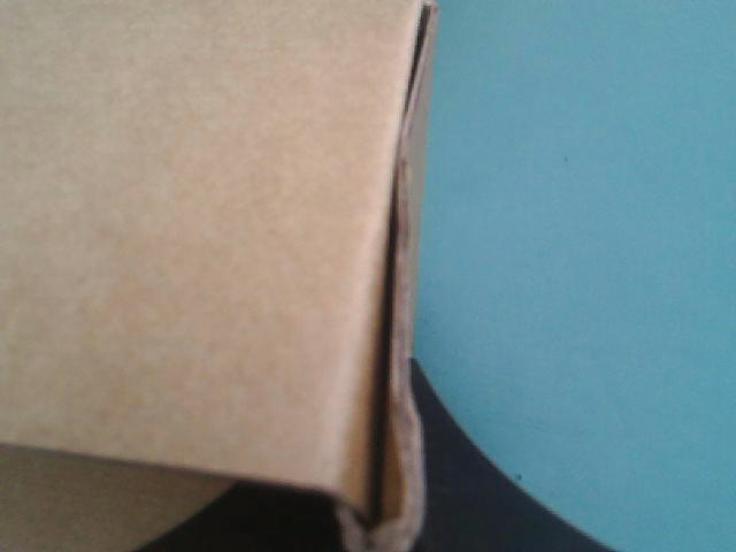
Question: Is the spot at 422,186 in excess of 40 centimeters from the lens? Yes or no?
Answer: No.

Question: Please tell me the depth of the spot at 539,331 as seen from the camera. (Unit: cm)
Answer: 30.1

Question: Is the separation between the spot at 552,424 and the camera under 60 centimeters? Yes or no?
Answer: Yes.

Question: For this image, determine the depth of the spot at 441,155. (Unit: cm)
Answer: 33.1

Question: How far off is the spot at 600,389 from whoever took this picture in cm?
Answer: 29.2

